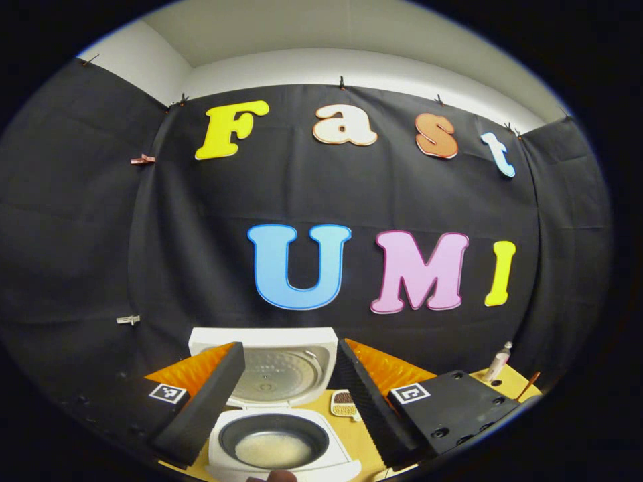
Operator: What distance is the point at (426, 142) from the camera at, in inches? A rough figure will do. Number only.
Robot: 28
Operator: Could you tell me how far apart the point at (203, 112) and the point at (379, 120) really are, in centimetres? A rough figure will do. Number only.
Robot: 80
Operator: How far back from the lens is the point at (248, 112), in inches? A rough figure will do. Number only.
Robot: 29
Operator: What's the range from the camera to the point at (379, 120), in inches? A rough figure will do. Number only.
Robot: 29
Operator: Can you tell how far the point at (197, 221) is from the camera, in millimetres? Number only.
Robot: 663
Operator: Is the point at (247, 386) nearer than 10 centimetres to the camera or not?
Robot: no
